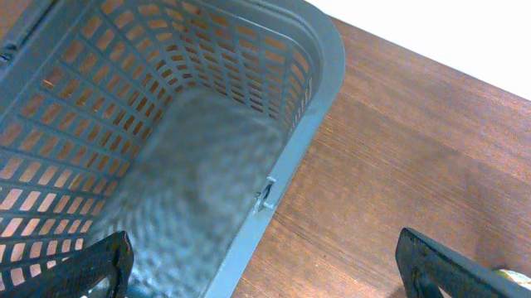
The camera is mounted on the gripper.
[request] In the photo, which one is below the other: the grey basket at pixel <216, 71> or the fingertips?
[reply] The fingertips
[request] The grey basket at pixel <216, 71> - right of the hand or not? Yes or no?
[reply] No
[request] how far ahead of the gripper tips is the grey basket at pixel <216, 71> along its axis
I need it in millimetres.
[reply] 358 mm
